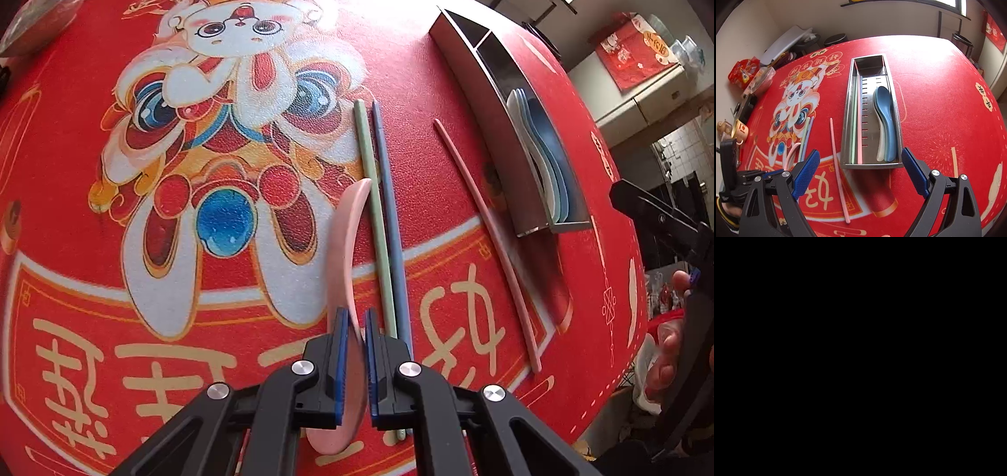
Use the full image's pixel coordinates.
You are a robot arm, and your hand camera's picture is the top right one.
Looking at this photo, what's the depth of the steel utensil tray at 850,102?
It's 0.225m away.
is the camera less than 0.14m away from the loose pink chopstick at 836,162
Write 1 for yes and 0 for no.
0
